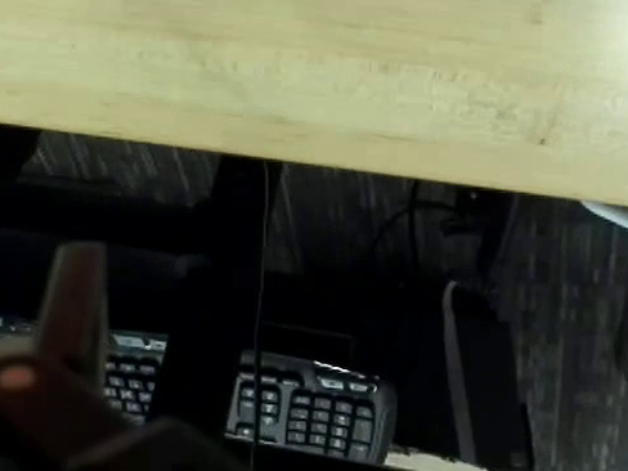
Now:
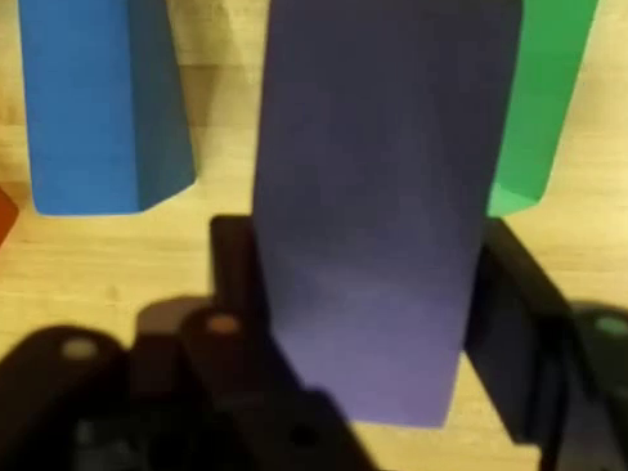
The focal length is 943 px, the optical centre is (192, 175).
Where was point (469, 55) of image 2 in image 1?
out of view
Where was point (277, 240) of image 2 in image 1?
moved
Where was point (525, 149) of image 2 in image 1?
out of view
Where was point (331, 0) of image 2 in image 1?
out of view
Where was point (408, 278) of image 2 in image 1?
out of view
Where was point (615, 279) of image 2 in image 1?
out of view
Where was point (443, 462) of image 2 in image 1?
out of view
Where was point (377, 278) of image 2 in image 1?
out of view
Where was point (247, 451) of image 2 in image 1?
on the gripper
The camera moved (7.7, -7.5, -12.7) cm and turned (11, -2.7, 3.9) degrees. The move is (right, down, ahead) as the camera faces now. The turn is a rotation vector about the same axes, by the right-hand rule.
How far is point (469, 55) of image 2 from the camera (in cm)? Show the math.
Same point in image 1: out of view, so can't triangulate
Depth by eye ≈ 13.7 cm
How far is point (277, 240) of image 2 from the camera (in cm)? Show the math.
Same point in image 1: it moved, so can't triangulate
Depth by eye ≈ 15.2 cm
